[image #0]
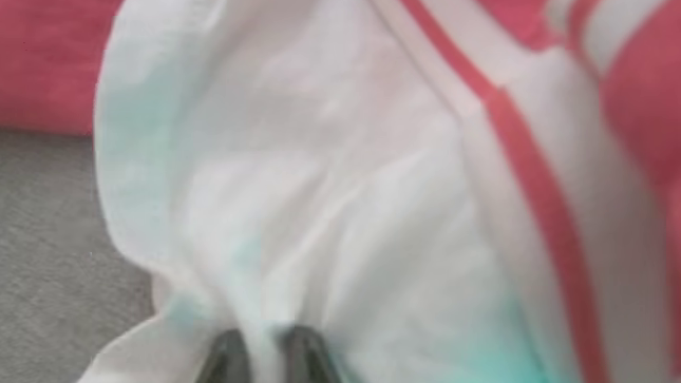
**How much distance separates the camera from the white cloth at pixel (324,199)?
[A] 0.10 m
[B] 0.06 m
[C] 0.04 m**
A

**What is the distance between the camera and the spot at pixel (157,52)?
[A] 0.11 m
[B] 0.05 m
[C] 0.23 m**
A

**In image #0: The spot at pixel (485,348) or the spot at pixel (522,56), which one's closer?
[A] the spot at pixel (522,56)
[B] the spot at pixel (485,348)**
B

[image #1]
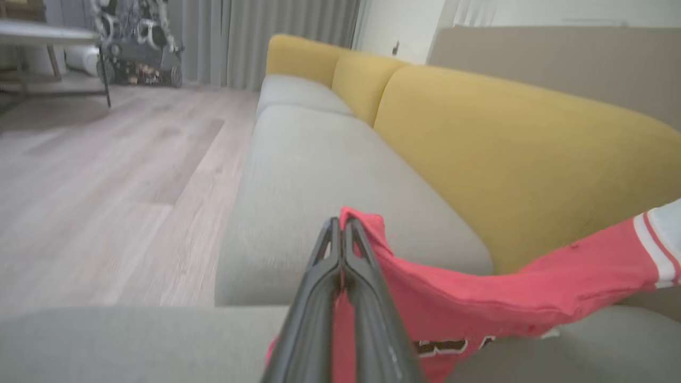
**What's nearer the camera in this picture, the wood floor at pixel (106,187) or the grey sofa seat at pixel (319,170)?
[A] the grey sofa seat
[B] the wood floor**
A

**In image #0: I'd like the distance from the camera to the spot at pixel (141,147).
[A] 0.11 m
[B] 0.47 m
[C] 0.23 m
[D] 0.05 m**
A

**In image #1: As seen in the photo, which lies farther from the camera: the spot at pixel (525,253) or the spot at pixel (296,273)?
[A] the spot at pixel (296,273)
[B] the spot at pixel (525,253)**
B

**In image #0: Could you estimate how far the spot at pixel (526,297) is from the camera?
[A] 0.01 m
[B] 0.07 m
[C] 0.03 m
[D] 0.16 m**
B

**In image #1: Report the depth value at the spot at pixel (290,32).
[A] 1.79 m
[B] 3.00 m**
B

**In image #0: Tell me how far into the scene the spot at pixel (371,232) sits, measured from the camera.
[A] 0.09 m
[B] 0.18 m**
A

